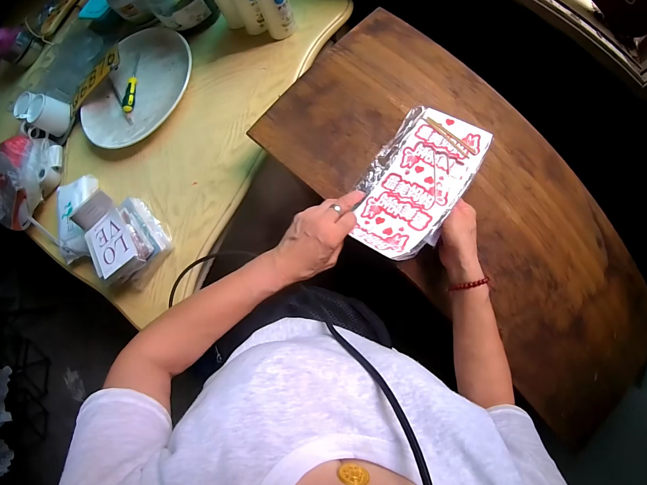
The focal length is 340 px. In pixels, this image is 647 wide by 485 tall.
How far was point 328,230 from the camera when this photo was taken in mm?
400

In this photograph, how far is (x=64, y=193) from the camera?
0.586m

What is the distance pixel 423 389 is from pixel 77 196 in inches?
28.54

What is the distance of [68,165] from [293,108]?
60.9cm

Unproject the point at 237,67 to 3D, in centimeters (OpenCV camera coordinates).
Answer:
(-17.4, -37.2, 63.3)

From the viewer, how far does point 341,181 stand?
500 mm

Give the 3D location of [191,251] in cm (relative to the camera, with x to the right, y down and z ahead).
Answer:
(-25.6, 1.6, 62.6)

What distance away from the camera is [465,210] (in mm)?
426

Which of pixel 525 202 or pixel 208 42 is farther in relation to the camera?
pixel 208 42

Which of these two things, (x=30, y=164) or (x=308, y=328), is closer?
(x=308, y=328)

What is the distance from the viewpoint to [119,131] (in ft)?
2.092

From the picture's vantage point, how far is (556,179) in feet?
1.533

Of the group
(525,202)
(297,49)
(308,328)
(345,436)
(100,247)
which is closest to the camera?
(345,436)

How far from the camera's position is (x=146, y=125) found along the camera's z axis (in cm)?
63.8

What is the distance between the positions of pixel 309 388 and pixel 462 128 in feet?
1.369

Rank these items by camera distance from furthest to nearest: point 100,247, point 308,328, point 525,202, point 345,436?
point 100,247, point 525,202, point 308,328, point 345,436

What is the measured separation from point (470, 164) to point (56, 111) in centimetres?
92.4

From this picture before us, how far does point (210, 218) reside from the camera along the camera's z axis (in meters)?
0.622

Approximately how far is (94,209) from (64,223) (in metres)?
0.132

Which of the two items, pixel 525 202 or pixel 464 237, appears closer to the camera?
pixel 464 237

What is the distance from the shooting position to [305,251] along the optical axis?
0.400m

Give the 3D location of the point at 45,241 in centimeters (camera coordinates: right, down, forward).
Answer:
(-70.1, -1.3, 65.2)

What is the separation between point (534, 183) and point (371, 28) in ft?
1.224
